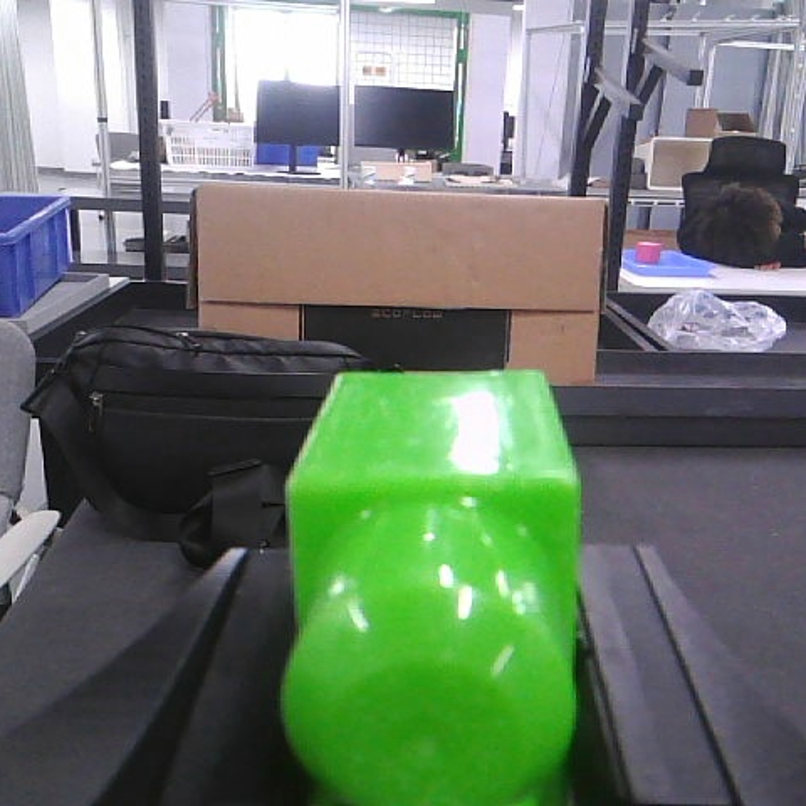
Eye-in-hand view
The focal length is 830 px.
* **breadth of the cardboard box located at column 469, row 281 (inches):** 6.9
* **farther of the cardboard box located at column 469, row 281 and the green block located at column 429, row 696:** cardboard box
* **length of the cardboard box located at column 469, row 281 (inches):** 17.6
